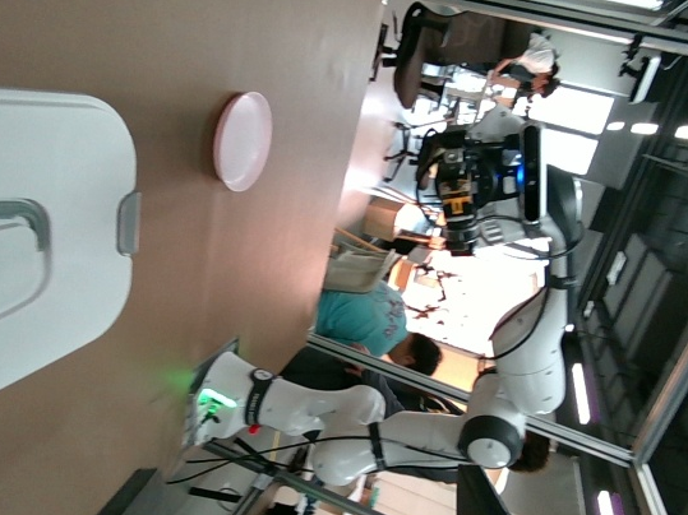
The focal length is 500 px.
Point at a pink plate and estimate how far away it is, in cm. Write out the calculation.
Location: (243, 138)
Opposite edges: (232, 190), (252, 93)
Size in pixels = √((252 - 232)² + (190 - 93)²) = 99 px
True size ≈ 17.7 cm
Depth = focal length × true size / size in pixels = 500 × 17.7 / 99 = 89.4 cm
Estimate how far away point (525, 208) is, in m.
0.56
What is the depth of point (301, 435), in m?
1.08
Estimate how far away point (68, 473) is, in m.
0.76
